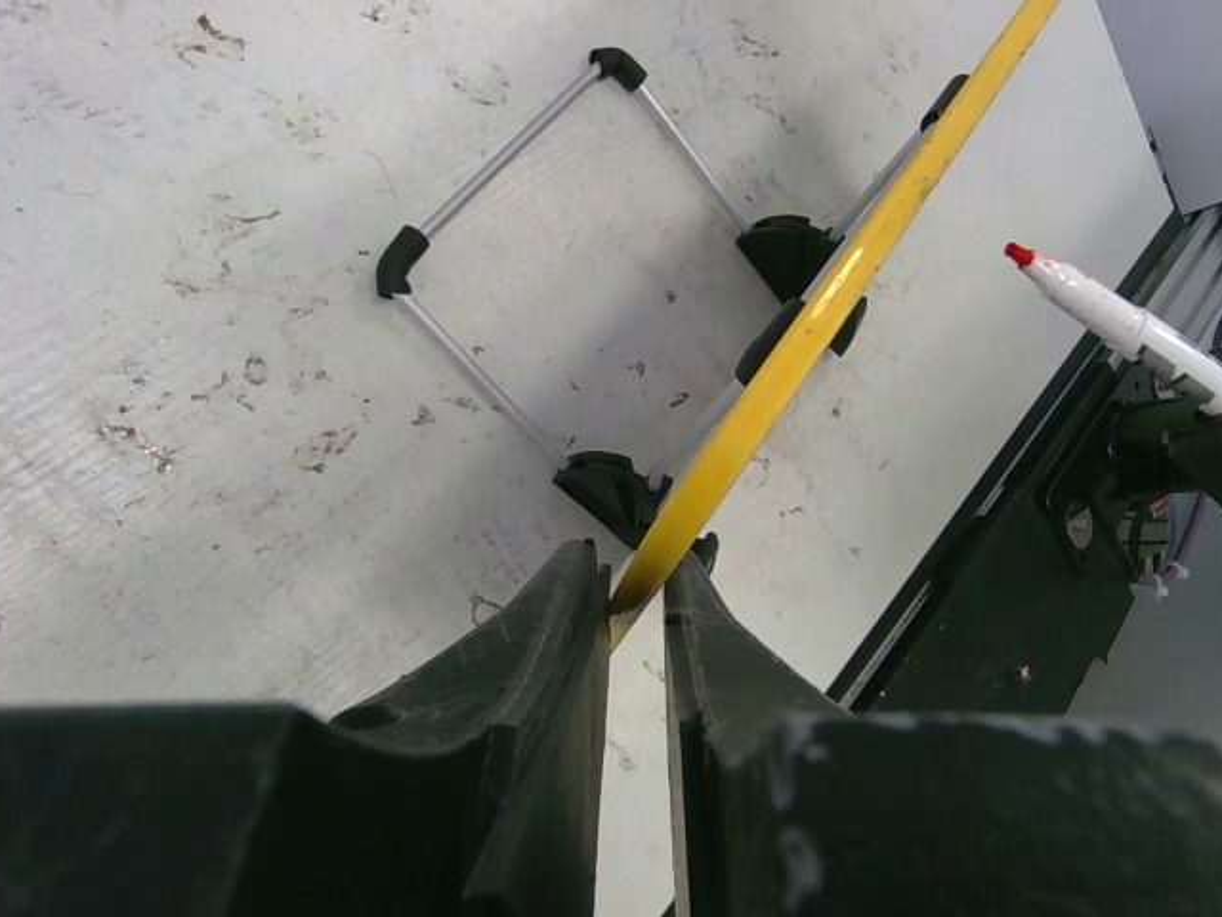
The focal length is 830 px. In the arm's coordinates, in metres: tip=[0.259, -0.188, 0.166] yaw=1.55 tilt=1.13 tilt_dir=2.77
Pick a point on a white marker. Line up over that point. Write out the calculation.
White marker: pixel (1127, 325)
Where the gripper would land: (373, 565)
Gap right in the picture ~ 0.087 m
Gap up in the picture ~ 0.049 m
Picture right, in the arm's axes = (cos(yaw), sin(yaw)) = (cos(1.55), sin(1.55)) = (0.021, 1.000)
Picture up, in the arm's axes = (-sin(yaw), cos(yaw)) = (-1.000, 0.021)
Move = gap right * picture right + gap up * picture up = 0.087 * (0.021, 1.000) + 0.049 * (-1.000, 0.021) = (-0.047, 0.088) m
Target = tip + move = (0.259, -0.188) + (-0.047, 0.088) = (0.212, -0.100) m
Length of the move = sqrt((-0.047)**2 + 0.088**2) = 0.100 m
Lined up before moving (within 0.02 m)? 0.100 >= 0.02, so no
